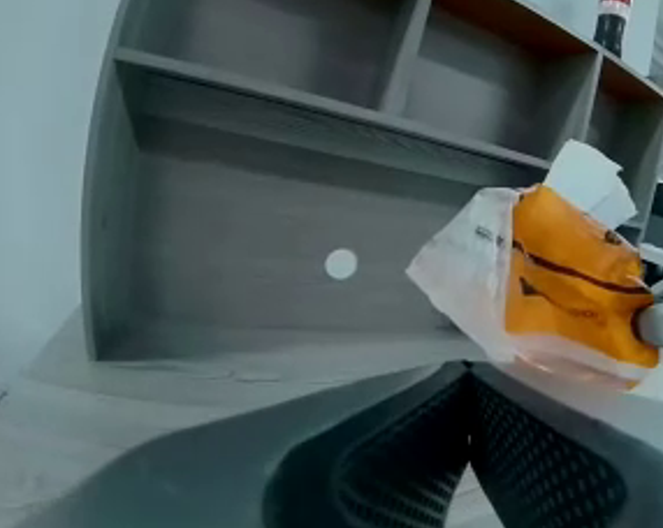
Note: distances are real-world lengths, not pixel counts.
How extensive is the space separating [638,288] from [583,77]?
18.18 inches

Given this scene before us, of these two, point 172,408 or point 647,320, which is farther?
point 172,408

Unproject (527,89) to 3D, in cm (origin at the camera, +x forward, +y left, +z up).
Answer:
(50.7, -33.7, 31.7)

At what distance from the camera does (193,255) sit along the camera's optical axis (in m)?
0.530

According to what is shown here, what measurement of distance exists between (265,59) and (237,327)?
0.394m

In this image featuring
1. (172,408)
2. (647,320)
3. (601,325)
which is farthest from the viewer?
(172,408)

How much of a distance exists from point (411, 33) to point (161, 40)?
33.2 centimetres

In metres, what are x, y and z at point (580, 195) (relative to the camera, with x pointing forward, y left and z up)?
(0.174, -0.150, 0.039)

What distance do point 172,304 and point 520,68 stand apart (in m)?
0.690

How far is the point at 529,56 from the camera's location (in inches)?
19.07

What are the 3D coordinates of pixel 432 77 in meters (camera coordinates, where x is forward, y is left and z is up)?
(0.484, -0.143, 0.293)

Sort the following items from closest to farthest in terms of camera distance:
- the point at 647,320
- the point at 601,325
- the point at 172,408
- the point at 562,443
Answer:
1. the point at 562,443
2. the point at 647,320
3. the point at 601,325
4. the point at 172,408

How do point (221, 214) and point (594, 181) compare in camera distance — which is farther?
point (221, 214)

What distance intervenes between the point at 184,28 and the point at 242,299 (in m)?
0.387

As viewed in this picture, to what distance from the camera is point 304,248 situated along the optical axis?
55.4cm

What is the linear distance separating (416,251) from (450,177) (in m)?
0.140

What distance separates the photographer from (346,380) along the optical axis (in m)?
0.493

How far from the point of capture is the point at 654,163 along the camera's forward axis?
478 millimetres

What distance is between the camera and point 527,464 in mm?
72

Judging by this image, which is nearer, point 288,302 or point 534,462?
point 534,462

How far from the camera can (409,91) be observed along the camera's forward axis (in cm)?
48.9

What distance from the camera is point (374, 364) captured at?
1.767 feet

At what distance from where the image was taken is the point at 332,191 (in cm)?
52.7
